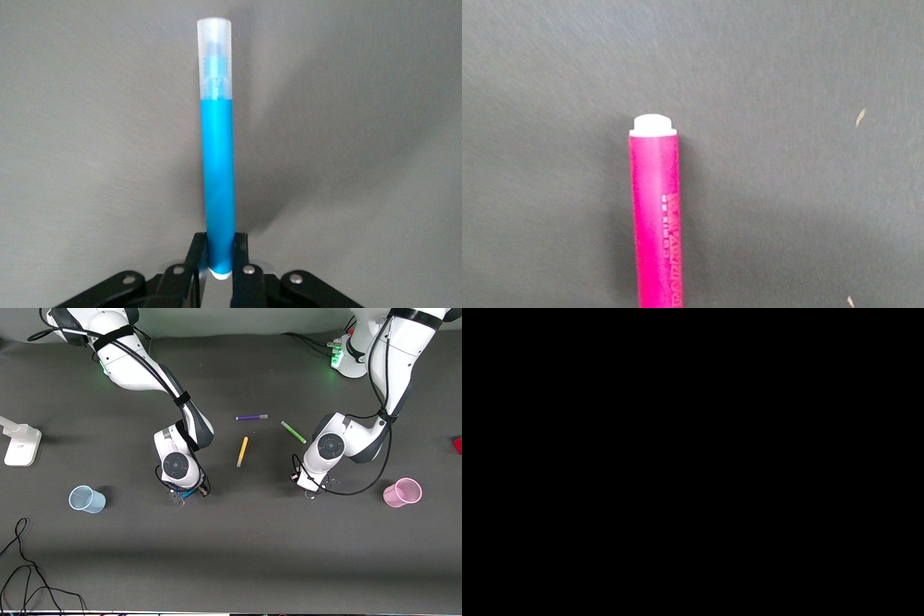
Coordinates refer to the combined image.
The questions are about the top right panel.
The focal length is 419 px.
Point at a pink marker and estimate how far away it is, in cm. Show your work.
Location: (657, 266)
Endpoints: (638, 292), (682, 291)
Size in the image = sqrt((682 - 638)**2 + (292 - 291)**2) = 44 px
True size ~ 1.4 cm
Depth = focal length * true size / size in the image = 419 * 1.4 / 44 = 13.3 cm
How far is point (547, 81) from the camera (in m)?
0.153
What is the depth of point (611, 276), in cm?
16.8
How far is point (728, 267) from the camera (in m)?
0.167
